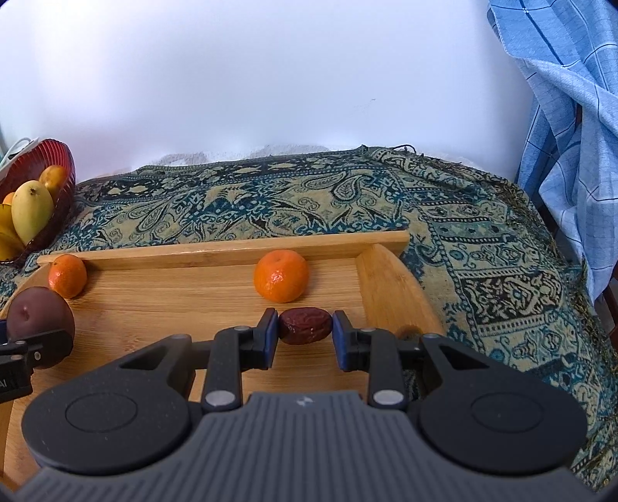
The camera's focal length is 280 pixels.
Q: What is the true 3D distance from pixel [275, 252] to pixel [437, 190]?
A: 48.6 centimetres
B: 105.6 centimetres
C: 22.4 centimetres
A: C
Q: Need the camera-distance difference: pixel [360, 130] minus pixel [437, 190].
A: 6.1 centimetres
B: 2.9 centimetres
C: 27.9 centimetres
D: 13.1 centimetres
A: D
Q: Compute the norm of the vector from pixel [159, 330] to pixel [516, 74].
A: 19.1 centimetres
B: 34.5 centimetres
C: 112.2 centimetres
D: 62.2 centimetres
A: D
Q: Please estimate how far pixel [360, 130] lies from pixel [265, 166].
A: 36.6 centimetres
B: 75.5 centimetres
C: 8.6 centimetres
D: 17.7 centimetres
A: D
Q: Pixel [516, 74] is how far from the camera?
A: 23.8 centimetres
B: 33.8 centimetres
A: B
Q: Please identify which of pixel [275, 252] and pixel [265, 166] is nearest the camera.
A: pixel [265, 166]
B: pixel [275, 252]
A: B
